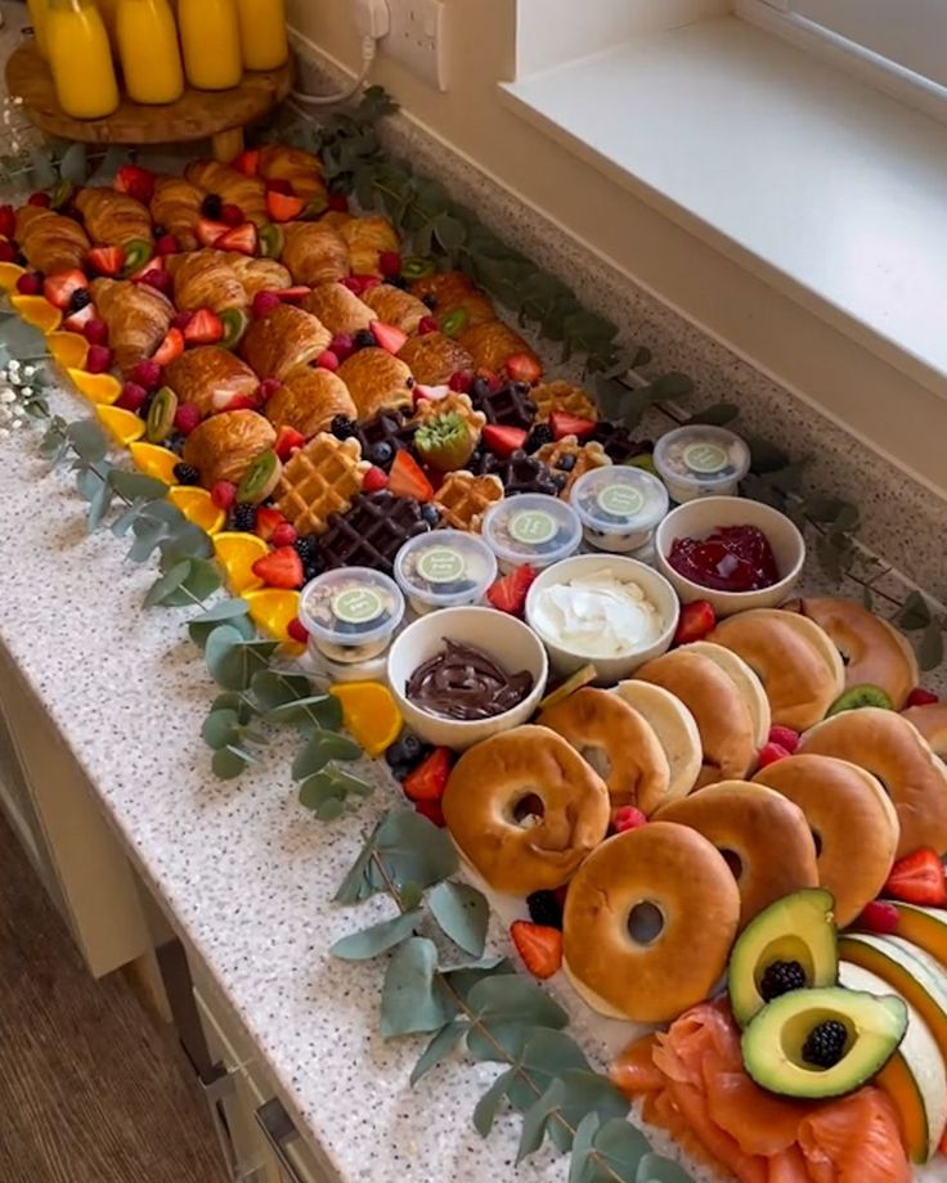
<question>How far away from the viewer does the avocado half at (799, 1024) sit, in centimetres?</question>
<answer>121.8</answer>
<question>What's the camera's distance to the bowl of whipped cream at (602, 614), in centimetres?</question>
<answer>143.9</answer>
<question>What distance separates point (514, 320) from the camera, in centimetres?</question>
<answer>172.6</answer>
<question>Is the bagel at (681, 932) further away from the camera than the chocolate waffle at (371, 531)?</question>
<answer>Nope</answer>
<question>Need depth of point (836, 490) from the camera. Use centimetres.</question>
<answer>152.8</answer>
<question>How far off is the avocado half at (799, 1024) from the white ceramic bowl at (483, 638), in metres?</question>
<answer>0.354</answer>
